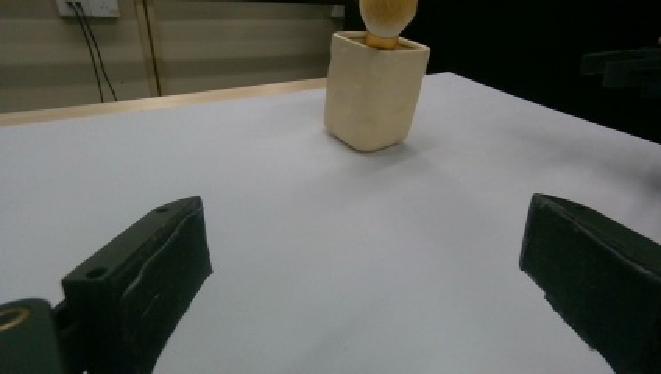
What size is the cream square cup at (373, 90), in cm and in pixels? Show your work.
Real span: about 10.1 cm
Endpoints: (364, 151), (380, 51)
Apparent span = sqrt((380 - 364)^2 + (151 - 51)^2) = 101 px
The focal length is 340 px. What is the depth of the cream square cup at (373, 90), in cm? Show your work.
Distance from the camera = focal length * real span / apparent span = 340 * 10.1 / 101 = 34.0 cm
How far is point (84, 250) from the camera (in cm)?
21.5
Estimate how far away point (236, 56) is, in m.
1.55
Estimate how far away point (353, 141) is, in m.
0.36
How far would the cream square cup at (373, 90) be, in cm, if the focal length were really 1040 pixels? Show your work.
Distance from the camera = focal length * real span / apparent span = 1040 * 10.1 / 101 = 104.0 cm
